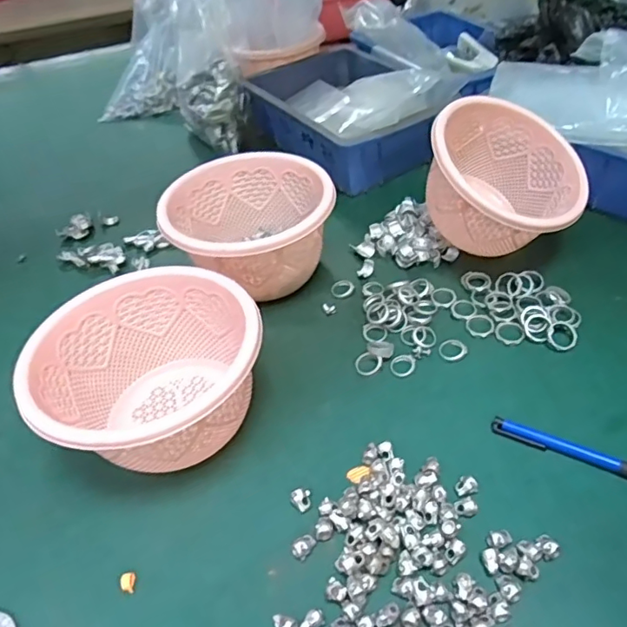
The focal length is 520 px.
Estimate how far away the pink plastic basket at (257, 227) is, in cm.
49.0
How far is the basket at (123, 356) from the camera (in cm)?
37.5
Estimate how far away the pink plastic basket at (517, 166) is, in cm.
49.5
